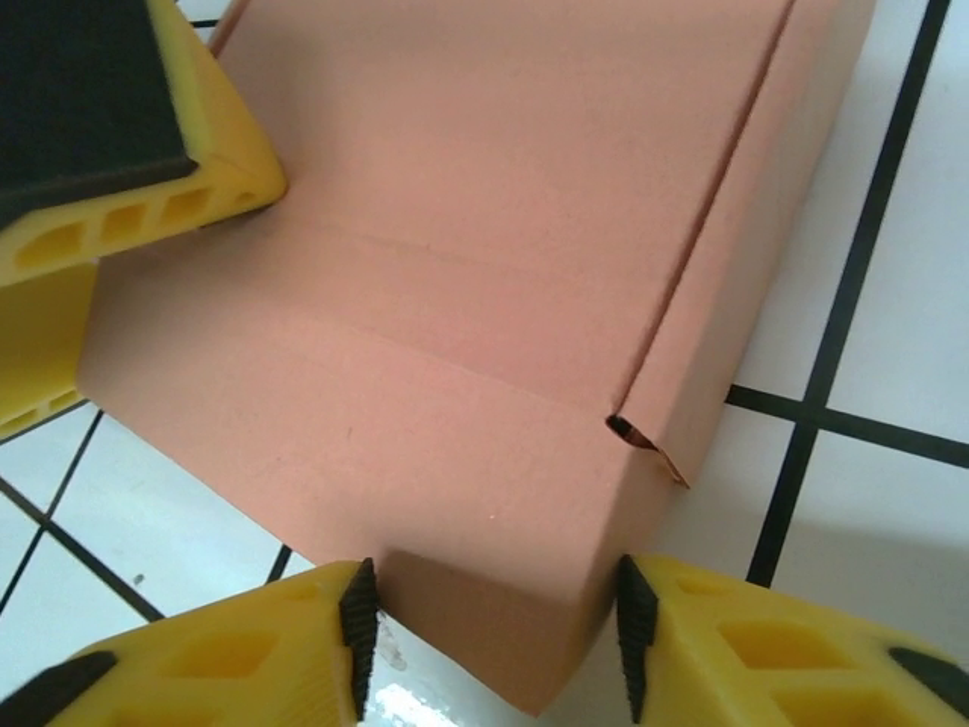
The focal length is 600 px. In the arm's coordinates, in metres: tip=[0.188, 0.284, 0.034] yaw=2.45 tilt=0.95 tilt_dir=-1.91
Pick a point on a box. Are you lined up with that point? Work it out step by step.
Box: pixel (485, 227)
Spot straight below the gripper: (497, 590)
Gap right in the image ≈ 0.006 m
Gap up in the image ≈ 0.057 m
Image right, in the arm's axes = (cos(yaw), sin(yaw)) = (cos(2.45), sin(2.45)) = (-0.770, 0.638)
Image up, in the arm's axes = (-sin(yaw), cos(yaw)) = (-0.638, -0.770)
Move = gap right × image right + gap up × image up = 0.006 × (-0.770, 0.638) + 0.057 × (-0.638, -0.770) = (-0.041, -0.040) m
Target = tip + move = (0.188, 0.284) + (-0.041, -0.040) = (0.147, 0.244) m
Length of the move = √((-0.041)² + (-0.040)²) = 0.057 m
Lined up (within 0.02 m)? 0.057 ≥ 0.02, so no
